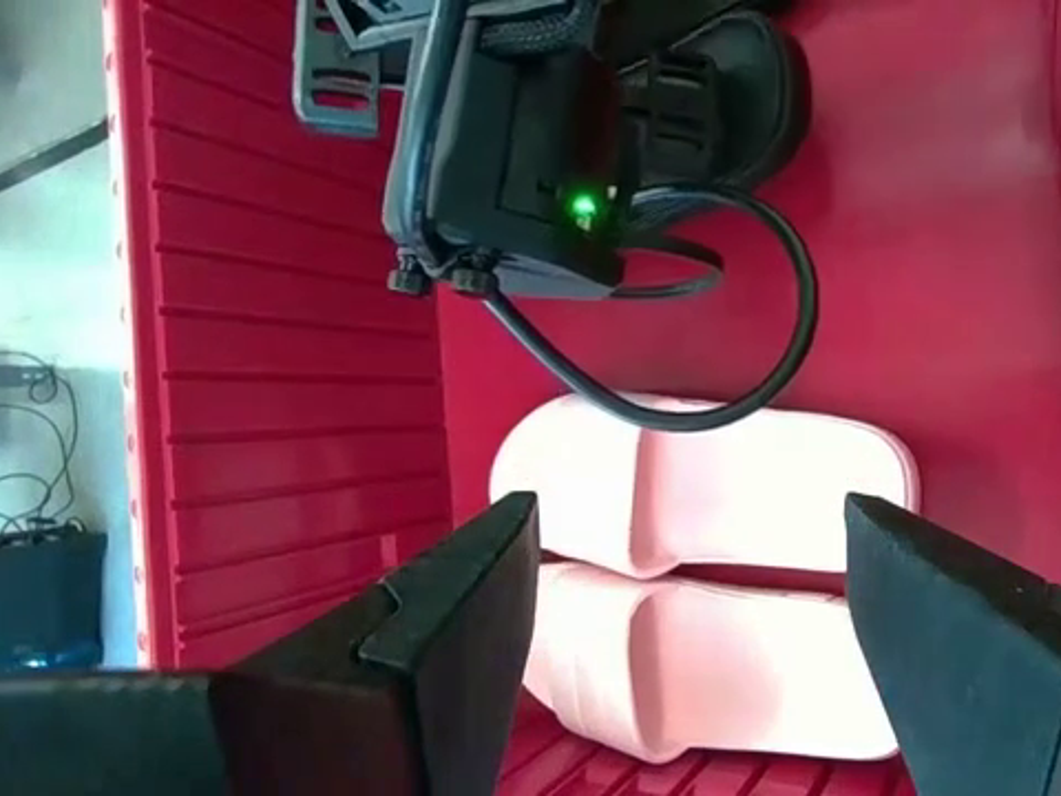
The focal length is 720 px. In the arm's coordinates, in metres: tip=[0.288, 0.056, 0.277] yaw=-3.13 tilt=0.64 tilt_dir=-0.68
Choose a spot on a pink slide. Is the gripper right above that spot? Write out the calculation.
Pink slide: pixel (679, 664)
Where the gripper would land: (925, 467)
Error right in the picture ≈ -0.103 m
Error up in the picture ≈ -0.091 m
Picture right, in the arm's axes = (cos(yaw), sin(yaw)) = (cos(-3.13), sin(-3.13)) = (-1.000, -0.012)
Picture up, in the arm's axes = (-sin(yaw), cos(yaw)) = (0.012, -1.000)
Move = error right × picture right + error up × picture up = -0.103 × (-1.000, -0.012) + (-0.091) × (0.012, -1.000) = (0.102, 0.092) m
Goal = tip + move = (0.288, 0.056) + (0.102, 0.092) = (0.390, 0.148) m
Distance to move = √(0.102² + 0.092²) = 0.137 m
Lined up (within 0.02 m)? 0.137 ≥ 0.02, so no
